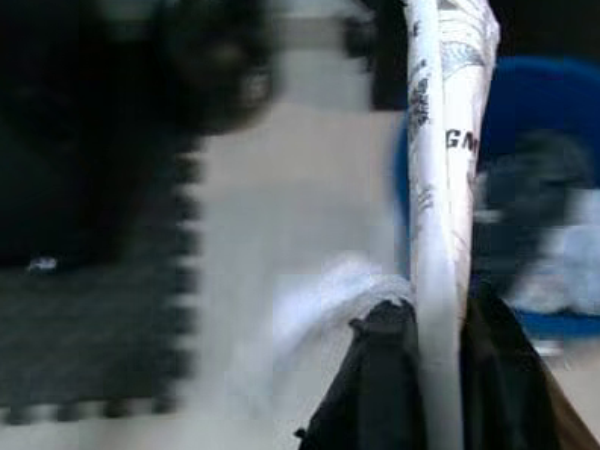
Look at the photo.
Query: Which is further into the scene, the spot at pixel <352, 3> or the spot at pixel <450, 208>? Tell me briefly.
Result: It's the spot at pixel <352, 3>.
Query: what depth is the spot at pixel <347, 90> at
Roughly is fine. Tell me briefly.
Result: Its depth is about 0.94 metres.
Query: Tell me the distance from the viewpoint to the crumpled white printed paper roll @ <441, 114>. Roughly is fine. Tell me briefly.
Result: It's about 0.11 metres away.
